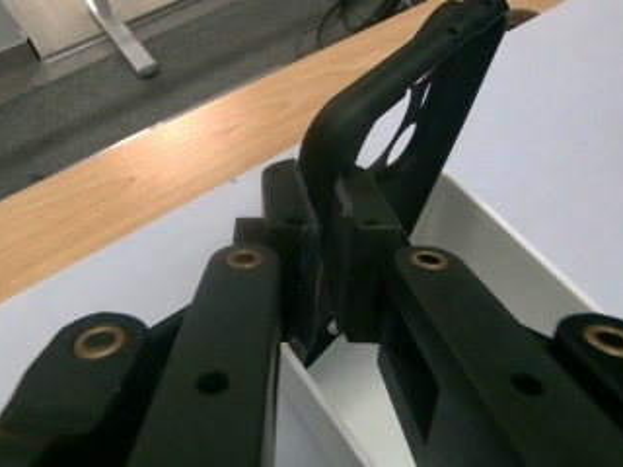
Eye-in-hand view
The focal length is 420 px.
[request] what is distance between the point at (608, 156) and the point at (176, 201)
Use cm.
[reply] roughly 31.1 centimetres
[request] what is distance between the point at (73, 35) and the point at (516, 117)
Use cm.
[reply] roughly 167.1 centimetres
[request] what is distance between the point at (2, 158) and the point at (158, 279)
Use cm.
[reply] roughly 127.8 centimetres
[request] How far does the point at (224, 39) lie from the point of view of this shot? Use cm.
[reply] roughly 149.9 centimetres
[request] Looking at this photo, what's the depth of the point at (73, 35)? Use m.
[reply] roughly 1.483 metres
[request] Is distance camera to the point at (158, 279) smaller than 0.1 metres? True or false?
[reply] false
